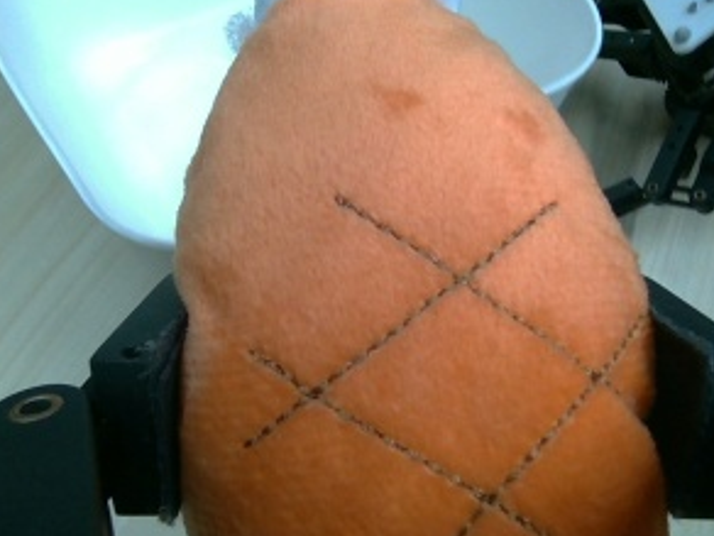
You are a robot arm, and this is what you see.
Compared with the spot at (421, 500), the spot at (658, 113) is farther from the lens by 290 mm.
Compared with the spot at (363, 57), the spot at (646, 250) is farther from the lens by 243 mm.
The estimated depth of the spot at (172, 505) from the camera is 72 mm.
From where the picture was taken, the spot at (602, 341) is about 68 mm away.
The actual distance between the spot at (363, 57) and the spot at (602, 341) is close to 49 mm.
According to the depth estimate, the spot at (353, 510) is 61 mm from the camera.
